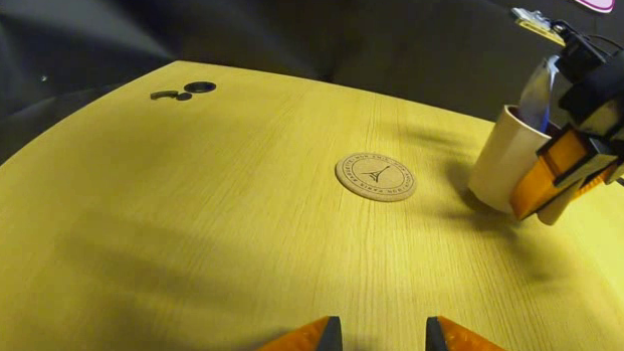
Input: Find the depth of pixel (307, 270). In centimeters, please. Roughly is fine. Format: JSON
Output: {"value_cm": 23}
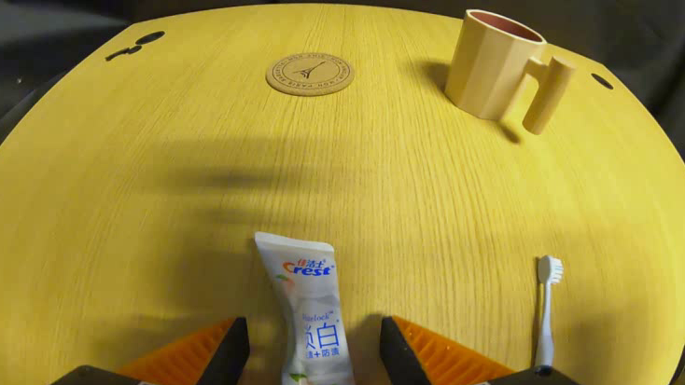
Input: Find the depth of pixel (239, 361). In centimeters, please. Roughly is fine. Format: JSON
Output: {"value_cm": 11}
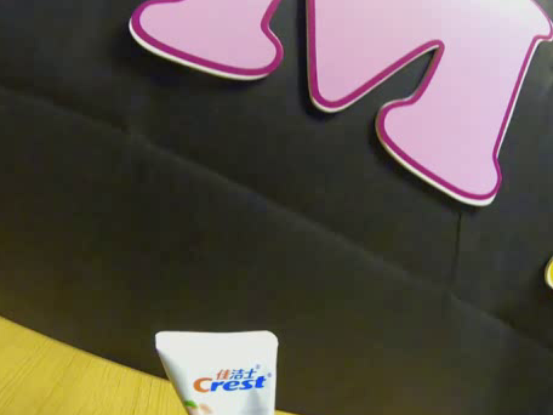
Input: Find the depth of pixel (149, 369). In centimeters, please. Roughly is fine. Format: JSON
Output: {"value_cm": 36}
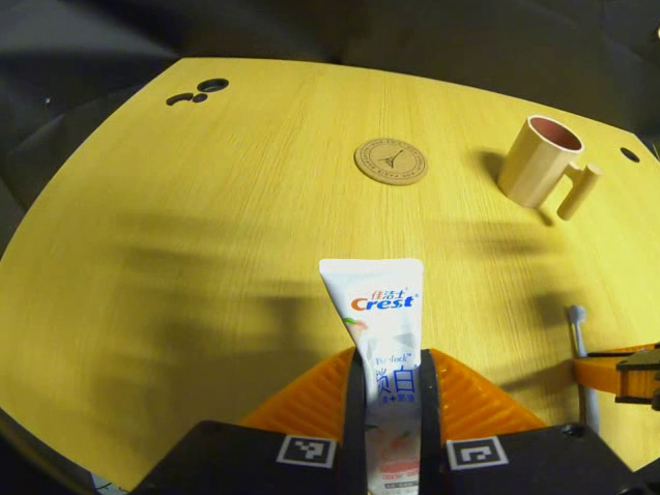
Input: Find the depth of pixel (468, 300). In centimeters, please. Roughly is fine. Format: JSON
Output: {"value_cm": 28}
